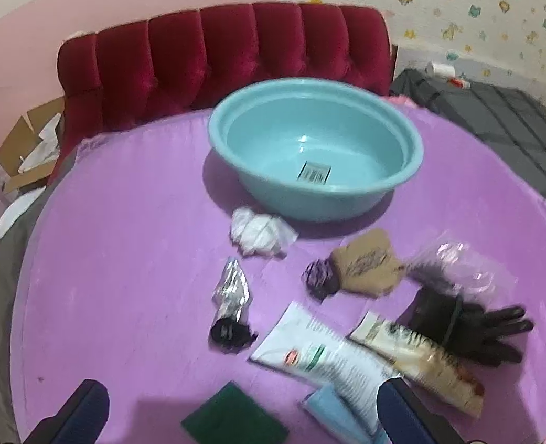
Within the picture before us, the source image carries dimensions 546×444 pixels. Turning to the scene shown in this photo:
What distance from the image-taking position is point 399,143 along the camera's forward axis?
16.28 inches

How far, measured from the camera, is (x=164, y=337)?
29.6 cm

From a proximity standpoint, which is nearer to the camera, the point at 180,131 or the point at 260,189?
the point at 260,189

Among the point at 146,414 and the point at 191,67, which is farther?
the point at 191,67

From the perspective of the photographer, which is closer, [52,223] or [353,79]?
[52,223]

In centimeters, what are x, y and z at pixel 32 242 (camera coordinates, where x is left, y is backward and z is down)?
(33.9, -36.7, 1.2)

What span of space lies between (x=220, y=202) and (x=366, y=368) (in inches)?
10.82

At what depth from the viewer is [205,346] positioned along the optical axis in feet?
0.959

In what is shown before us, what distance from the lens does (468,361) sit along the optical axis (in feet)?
0.919

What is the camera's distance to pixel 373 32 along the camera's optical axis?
1.086m

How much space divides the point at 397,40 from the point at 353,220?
51.27 inches

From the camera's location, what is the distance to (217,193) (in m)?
0.437

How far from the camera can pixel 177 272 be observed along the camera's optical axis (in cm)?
34.9

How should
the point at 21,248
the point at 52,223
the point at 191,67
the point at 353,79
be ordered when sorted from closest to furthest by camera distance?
the point at 21,248, the point at 52,223, the point at 191,67, the point at 353,79

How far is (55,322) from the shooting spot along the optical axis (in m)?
0.294

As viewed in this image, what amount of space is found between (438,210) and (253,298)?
29.7 cm

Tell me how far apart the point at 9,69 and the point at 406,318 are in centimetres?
152.4

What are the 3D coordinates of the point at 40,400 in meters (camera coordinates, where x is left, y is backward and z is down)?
(0.242, -0.232, 0.174)

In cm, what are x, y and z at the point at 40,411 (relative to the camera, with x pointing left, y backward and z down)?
(23.9, -22.4, 18.3)

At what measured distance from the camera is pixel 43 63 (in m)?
0.939

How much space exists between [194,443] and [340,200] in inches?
10.91

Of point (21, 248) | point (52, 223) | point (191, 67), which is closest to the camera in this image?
point (21, 248)

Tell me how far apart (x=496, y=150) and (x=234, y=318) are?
3.801 ft
